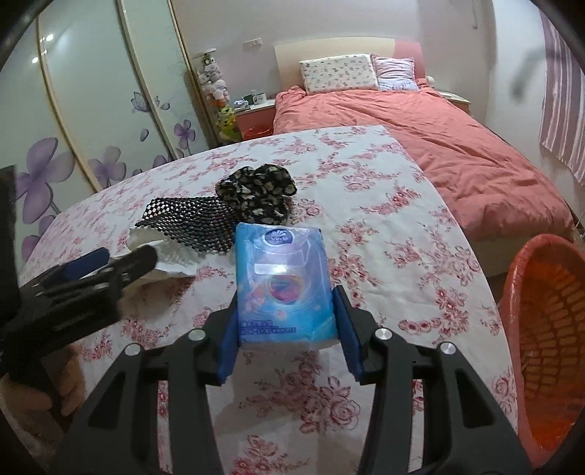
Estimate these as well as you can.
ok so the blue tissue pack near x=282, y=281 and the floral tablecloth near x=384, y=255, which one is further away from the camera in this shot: floral tablecloth
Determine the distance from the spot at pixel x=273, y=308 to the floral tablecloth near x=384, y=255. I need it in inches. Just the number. 4.4
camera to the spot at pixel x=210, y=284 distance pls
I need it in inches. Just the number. 7.3
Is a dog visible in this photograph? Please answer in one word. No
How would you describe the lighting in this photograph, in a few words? Bright and fairly even
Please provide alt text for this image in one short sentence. A gripper holds a blue packet above a floral-patterned surface in a bedroom.
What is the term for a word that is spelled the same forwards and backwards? A palindrome
